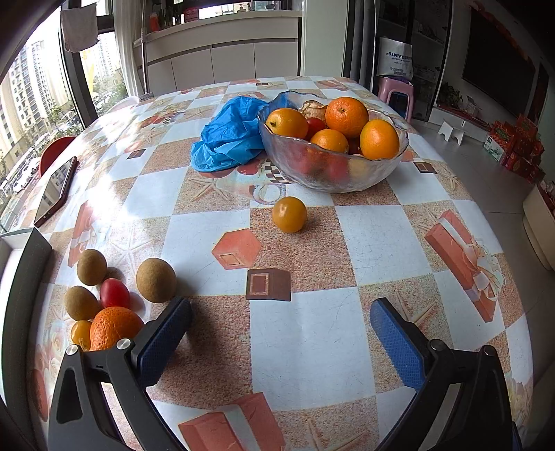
Operator: Listing them left to right as the camera sees them, which should I name first, the red tomato at (114, 293) or the small orange at (289, 213)?
Robot: the red tomato
Operator: In the image, which direction should the small orange at (289, 213) be nudged to increase its distance from the red tomato at (114, 293), left or right?
Robot: right
